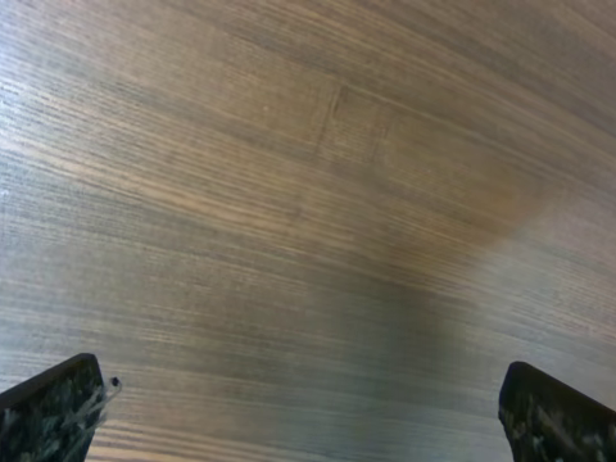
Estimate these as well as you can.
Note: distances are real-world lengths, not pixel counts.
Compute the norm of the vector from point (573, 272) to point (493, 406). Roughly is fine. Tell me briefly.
About 12 centimetres.

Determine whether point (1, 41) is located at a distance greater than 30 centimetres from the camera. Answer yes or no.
No.

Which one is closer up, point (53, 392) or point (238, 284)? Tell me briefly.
It looks like point (53, 392) is nearer.

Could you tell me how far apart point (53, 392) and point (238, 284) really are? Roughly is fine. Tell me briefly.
My estimate is 16 centimetres.

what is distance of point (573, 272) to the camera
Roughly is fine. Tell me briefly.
About 32 centimetres.

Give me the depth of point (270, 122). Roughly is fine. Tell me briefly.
Close to 23 centimetres.

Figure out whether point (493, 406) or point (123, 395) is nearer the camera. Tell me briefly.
Point (123, 395) is closer.

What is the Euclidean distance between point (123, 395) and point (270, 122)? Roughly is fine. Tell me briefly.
Estimated: 17 centimetres.

